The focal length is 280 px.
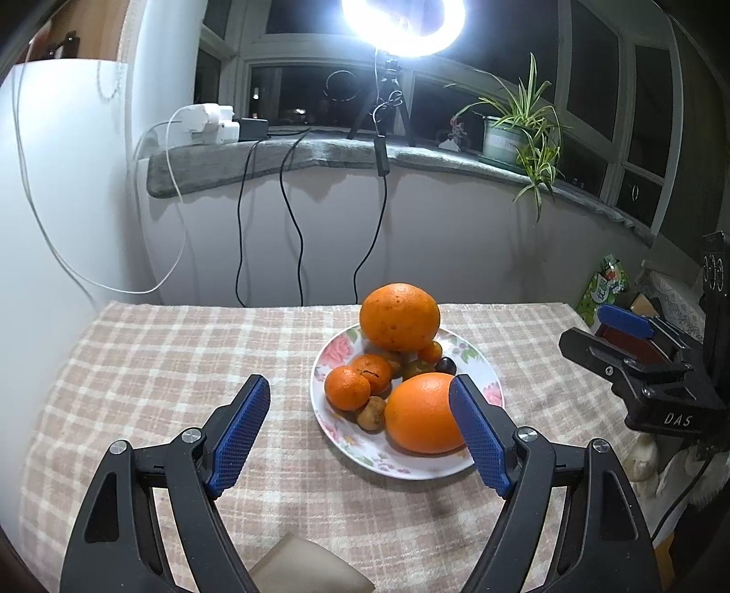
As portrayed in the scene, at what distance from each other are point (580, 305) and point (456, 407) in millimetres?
900

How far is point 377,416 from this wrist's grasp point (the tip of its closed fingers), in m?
0.097

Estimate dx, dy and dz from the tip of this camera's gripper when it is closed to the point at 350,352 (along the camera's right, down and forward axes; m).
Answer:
(-0.009, 0.013, 0.139)

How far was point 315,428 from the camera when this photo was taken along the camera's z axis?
0.728 feet

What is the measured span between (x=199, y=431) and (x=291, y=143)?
427mm

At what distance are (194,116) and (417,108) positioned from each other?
3.139 ft

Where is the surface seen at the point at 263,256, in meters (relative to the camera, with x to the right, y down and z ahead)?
(-0.177, -0.086, 0.492)

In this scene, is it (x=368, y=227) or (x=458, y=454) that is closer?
(x=458, y=454)

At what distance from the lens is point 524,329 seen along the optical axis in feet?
1.193

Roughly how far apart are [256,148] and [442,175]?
0.317 metres

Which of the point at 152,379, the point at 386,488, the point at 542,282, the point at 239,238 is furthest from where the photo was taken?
the point at 542,282

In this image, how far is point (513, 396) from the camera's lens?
26.2 cm

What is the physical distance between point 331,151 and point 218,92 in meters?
0.827

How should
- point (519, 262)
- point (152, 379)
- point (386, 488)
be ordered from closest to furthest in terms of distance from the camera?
point (386, 488) → point (152, 379) → point (519, 262)

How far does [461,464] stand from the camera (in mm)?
172

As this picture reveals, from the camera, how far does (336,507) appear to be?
165 mm

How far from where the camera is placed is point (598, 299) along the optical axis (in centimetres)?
62.7

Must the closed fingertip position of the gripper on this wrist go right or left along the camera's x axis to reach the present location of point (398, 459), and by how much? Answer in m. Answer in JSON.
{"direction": "right", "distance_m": 0.029}

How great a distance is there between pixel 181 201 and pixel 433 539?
0.564 metres

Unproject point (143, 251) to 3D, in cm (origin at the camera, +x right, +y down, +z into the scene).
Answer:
(-42.6, -10.1, 42.5)

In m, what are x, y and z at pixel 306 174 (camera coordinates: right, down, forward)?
(-0.087, -0.208, 0.415)

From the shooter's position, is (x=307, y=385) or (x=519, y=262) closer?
(x=307, y=385)

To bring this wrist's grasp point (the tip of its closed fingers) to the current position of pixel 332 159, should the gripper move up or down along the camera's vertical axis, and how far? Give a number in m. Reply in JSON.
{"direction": "up", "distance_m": 0.259}

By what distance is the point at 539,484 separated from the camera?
49 mm

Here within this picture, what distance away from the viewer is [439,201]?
475 mm

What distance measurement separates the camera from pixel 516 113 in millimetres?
455
